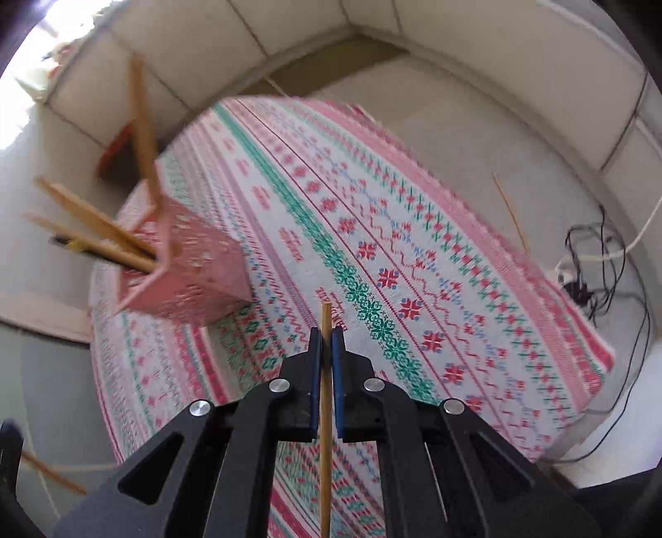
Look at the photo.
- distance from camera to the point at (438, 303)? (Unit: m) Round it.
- 0.17 m
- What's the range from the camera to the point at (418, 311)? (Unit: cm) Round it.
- 17 cm
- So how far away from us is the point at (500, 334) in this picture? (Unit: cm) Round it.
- 15 cm
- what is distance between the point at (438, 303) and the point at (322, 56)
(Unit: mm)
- 1197 mm
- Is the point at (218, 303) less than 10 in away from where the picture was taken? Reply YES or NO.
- YES
